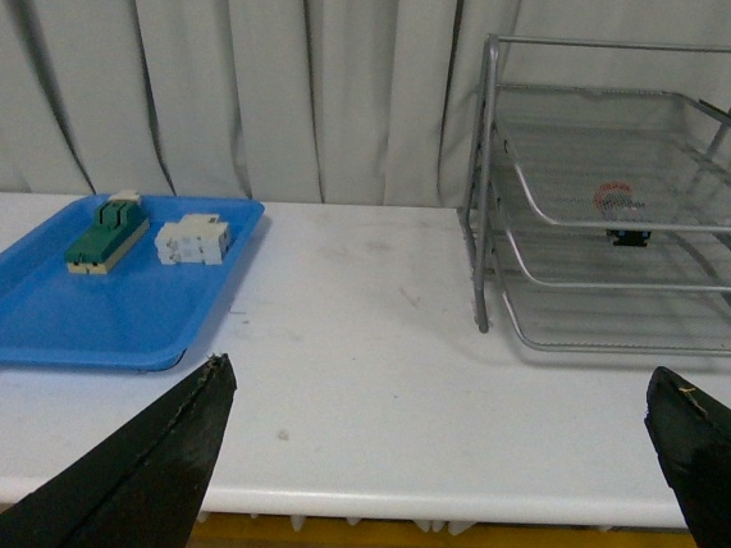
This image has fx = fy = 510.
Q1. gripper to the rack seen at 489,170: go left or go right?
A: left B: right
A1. B

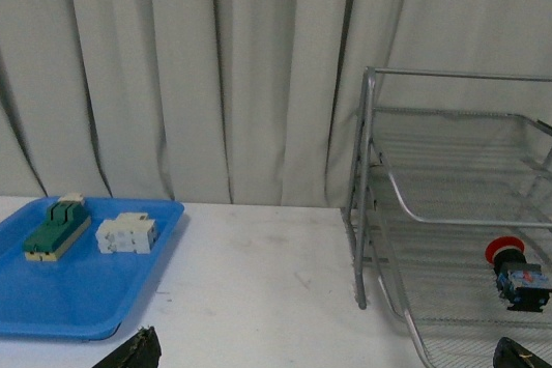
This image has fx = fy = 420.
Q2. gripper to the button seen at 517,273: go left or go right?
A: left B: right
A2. B

